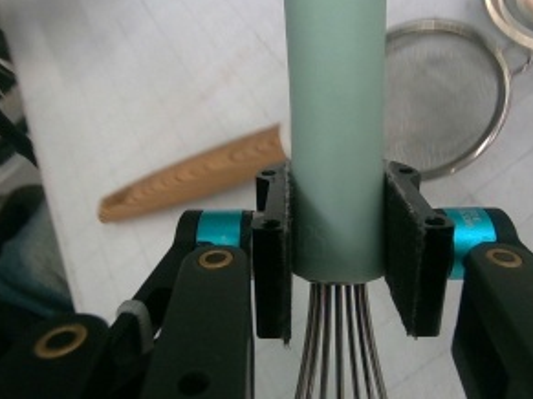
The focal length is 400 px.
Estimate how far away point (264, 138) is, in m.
0.173
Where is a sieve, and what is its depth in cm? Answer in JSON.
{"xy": [447, 75], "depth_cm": 17.7}
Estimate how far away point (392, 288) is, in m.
0.095
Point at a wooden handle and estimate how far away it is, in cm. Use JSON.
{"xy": [218, 169], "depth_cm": 18.0}
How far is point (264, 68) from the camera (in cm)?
22.2
